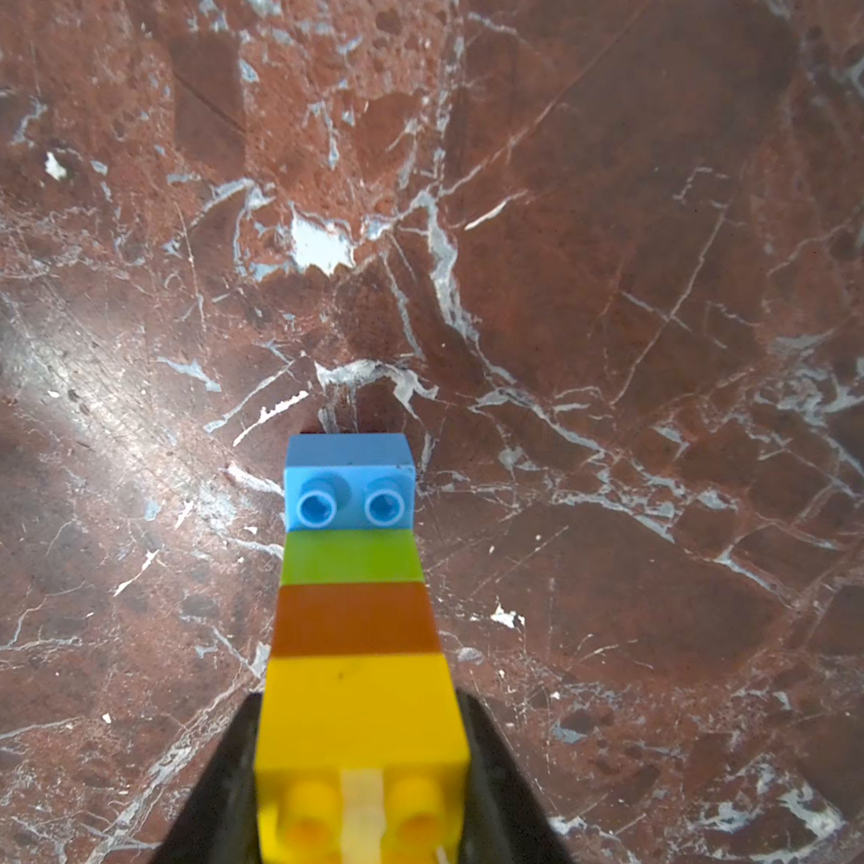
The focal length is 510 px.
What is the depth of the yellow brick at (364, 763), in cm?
7.7
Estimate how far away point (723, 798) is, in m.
0.265
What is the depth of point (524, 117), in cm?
14.7
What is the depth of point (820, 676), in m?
0.236
